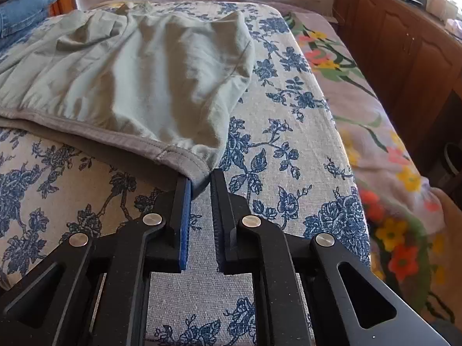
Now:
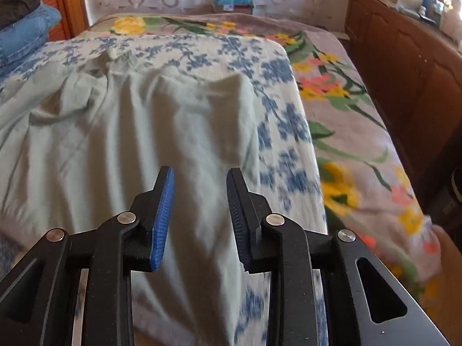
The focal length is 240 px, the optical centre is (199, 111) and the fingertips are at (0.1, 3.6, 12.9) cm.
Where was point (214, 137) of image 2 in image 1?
[222, 50]
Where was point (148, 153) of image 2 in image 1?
[160, 65]
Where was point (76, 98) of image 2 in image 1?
[100, 29]
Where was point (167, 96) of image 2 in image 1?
[178, 25]
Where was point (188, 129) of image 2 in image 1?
[198, 46]
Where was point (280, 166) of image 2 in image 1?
[288, 88]
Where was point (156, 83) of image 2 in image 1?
[168, 19]
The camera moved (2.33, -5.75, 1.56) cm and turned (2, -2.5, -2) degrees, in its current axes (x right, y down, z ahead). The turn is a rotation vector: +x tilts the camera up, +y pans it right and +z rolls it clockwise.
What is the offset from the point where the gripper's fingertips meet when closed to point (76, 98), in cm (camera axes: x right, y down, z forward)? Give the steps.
Same point in image 1: (100, 29)
Lens distortion: too large to triangulate
Depth ≈ 24.6 cm
Right of the camera ≈ -14.0 cm
Down from the camera ≈ -1.5 cm
From the fingertips = (right, down, depth) - fingertips = (-14.0, -1.5, 24.6) - (0.1, 3.6, 12.9) = (-14.1, -5.1, 11.7) cm
Between the fingers? no
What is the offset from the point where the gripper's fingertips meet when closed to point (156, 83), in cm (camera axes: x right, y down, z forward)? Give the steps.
Same point in image 1: (168, 19)
Lens distortion: too large to triangulate
Depth ≈ 27.7 cm
Right of the camera ≈ -5.1 cm
Down from the camera ≈ -3.3 cm
From the fingertips = (right, down, depth) - fingertips = (-5.1, -3.3, 27.7) - (0.1, 3.6, 12.9) = (-5.2, -6.9, 14.8) cm
Between the fingers? no
